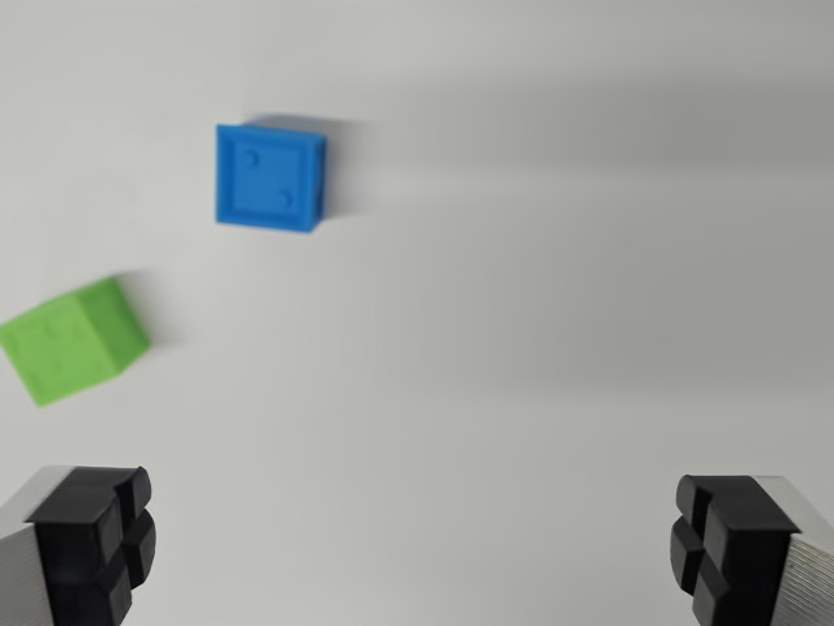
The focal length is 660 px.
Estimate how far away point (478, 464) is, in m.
0.469
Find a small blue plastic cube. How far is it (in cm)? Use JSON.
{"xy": [271, 176], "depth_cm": 37.1}
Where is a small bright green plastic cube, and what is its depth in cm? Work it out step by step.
Position in the image: (72, 342)
Opposite edges: (54, 299), (96, 384)
Size in the image = √((96 - 54)² + (384 - 299)²) = 95 px
Physical size ≈ 5.5 cm
Depth = focal length · physical size / size in the image = 660 · 5.5 / 95 = 38.2 cm
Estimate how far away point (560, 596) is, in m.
0.498
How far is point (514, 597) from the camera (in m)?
0.497
